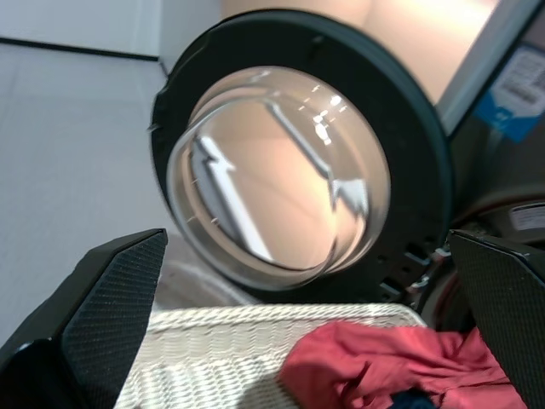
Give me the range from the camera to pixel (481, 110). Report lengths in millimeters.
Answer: roughly 356 mm
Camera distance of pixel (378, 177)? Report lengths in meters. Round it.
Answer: roughly 0.37 m
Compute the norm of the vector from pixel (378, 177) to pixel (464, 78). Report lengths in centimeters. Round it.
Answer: roughly 14 cm
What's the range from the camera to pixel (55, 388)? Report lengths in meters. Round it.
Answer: roughly 0.06 m
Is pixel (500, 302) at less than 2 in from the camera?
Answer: no
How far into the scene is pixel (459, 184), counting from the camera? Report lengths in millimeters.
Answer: roughly 391 mm
